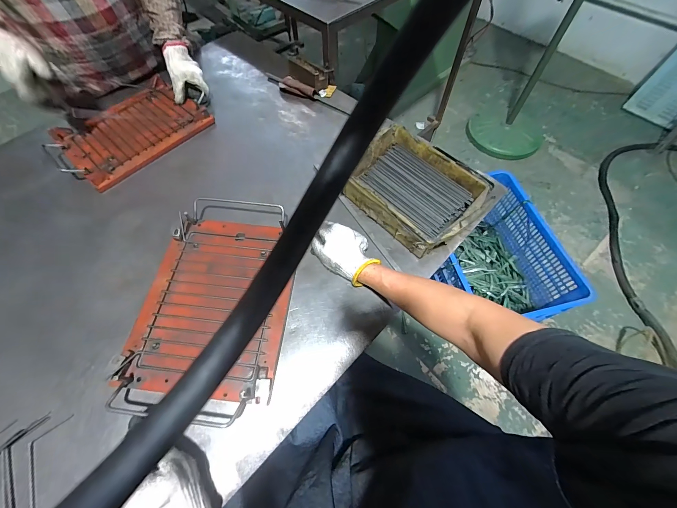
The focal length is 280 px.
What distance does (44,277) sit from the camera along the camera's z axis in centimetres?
51.0

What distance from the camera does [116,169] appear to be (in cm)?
62.5

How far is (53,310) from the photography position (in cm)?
47.9

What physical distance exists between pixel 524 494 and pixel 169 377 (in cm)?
45.1

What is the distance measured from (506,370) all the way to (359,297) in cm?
26.4

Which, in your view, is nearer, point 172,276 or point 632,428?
point 632,428

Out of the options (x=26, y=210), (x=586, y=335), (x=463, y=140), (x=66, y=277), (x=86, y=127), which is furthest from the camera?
(x=463, y=140)

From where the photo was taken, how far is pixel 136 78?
2.596 feet

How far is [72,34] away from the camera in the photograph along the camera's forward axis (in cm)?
63.4

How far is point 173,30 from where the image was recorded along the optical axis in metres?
0.68

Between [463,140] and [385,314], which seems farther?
[463,140]

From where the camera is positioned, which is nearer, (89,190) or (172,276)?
(172,276)

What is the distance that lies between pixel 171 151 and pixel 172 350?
1.467 ft

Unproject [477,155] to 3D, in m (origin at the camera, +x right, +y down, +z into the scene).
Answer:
(0.787, -0.556, 1.616)

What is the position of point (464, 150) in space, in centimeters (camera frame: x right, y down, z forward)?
(74.0, -60.6, 167.3)

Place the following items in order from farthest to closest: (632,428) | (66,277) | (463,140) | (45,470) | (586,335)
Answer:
1. (463,140)
2. (586,335)
3. (66,277)
4. (45,470)
5. (632,428)

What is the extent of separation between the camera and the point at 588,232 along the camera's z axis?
1.31 meters

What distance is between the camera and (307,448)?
0.63 m

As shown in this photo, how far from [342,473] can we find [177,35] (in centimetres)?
100.0

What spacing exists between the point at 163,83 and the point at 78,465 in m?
0.83

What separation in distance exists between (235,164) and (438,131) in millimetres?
1549

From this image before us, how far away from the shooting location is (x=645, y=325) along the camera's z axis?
41.36 inches

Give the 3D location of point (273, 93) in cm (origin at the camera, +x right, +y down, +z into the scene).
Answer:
(-17.8, -43.6, 77.5)
